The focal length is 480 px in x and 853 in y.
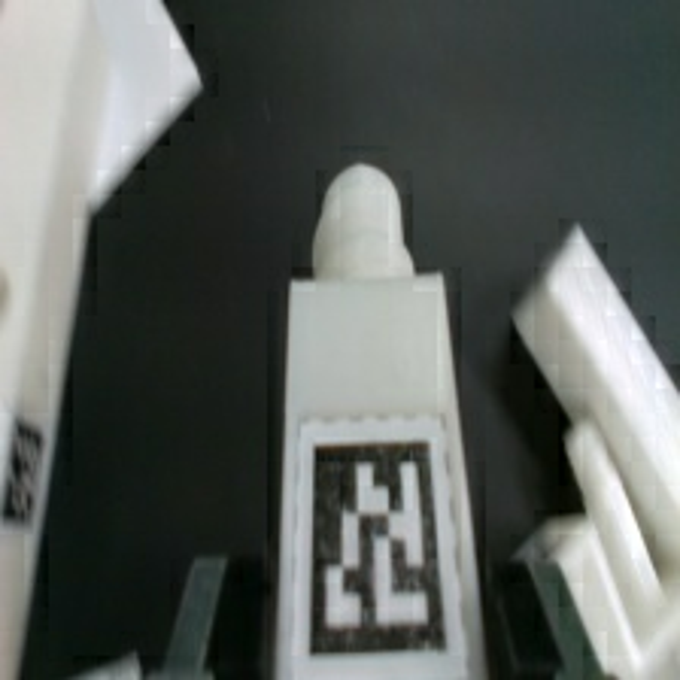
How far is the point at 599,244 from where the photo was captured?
213 mm

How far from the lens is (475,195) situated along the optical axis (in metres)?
0.21

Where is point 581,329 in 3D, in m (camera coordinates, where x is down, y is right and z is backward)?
(-0.001, 0.084, -0.171)

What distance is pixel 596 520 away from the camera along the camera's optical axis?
17.2 cm

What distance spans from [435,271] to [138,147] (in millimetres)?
129

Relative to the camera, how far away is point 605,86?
0.23 meters

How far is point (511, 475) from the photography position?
0.20 meters

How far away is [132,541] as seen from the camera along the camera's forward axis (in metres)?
0.18

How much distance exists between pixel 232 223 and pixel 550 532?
5.70 inches

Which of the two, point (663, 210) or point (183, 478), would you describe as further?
point (663, 210)

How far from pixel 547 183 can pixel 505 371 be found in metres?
0.05

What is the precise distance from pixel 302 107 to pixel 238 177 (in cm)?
3.3

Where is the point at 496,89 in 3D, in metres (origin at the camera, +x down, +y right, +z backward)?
(-0.063, 0.069, -0.221)

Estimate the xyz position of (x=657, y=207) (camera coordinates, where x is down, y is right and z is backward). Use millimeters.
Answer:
(-32, 142, -218)

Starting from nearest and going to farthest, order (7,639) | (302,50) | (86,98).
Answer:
(7,639)
(86,98)
(302,50)

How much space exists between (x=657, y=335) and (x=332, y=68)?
0.16 metres

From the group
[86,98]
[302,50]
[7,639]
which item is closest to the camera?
[7,639]

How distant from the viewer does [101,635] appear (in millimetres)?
177

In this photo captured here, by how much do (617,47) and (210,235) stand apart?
7.68 inches

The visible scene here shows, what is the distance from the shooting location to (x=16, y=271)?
0.17 metres

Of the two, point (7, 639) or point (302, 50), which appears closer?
point (7, 639)

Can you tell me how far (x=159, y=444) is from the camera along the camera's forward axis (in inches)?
7.41

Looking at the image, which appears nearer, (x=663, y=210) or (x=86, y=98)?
(x=86, y=98)
